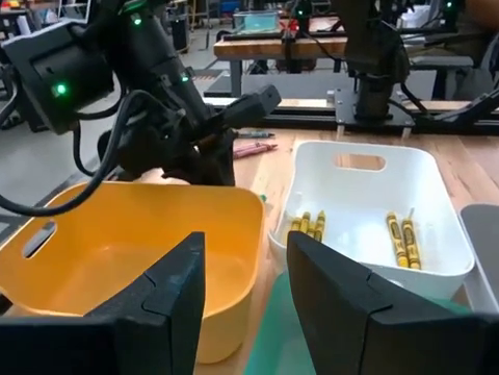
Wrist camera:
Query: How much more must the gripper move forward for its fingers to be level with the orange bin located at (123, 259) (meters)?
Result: About 0.207 m.
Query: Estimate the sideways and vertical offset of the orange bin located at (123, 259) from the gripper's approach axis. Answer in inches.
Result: Left by 4.3 in, down by 5.2 in.
